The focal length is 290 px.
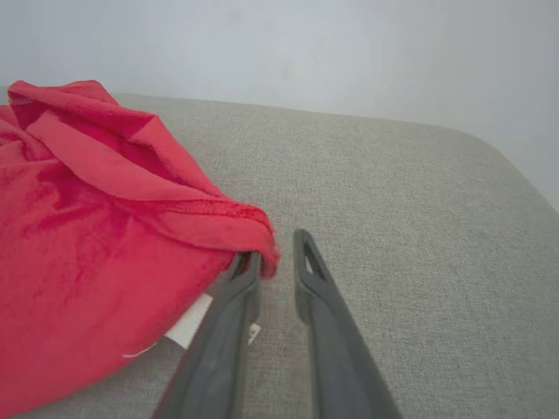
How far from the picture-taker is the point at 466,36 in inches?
17.84

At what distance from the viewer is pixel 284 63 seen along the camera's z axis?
50.5 centimetres

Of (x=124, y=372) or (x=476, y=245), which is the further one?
(x=476, y=245)

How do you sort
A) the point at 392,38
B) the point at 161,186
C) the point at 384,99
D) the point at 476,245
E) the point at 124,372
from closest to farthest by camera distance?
1. the point at 124,372
2. the point at 161,186
3. the point at 476,245
4. the point at 392,38
5. the point at 384,99

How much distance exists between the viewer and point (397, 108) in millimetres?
530

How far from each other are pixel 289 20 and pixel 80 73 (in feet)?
1.28

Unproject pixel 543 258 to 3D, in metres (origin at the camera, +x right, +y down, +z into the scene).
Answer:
(0.212, 0.039, 0.214)

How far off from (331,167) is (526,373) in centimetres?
20.9

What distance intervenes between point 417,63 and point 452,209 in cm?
34.7

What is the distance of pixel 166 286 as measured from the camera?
153 mm

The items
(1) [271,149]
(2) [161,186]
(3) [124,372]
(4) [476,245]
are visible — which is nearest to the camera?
(3) [124,372]

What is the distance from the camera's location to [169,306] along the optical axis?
14.5 cm

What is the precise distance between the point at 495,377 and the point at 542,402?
2.5 cm

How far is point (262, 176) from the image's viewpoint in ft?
0.85

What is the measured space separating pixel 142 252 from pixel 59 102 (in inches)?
6.84

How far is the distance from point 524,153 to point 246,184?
0.60m

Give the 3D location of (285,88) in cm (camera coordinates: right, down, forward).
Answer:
(1.1, -21.6, 53.0)

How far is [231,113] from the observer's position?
362mm

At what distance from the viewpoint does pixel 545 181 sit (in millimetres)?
581

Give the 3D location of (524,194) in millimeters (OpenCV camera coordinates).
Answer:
(258, -16, 289)

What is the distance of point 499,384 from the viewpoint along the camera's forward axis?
0.14 m

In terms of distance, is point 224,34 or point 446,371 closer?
point 446,371

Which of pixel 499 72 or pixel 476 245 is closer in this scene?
pixel 476 245
